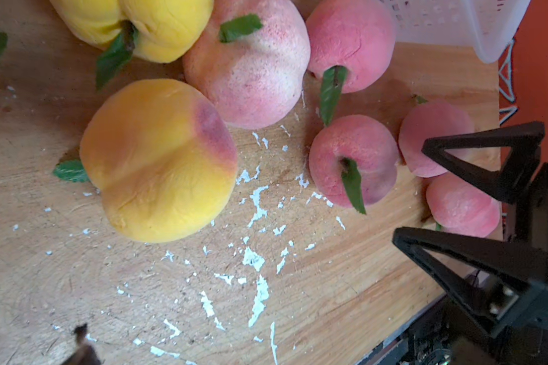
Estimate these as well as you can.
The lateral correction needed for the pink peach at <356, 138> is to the right.
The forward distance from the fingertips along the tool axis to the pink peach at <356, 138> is 18.9 centimeters.
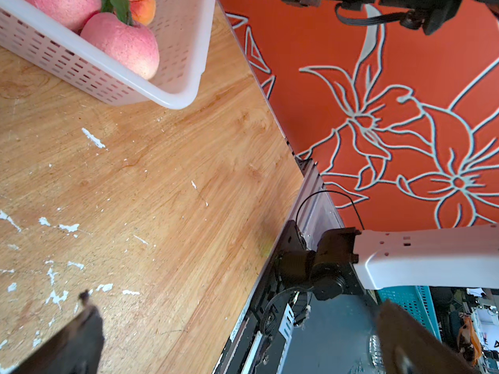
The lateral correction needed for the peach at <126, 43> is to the left.
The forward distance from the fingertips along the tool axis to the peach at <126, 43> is 20.4 centimeters.
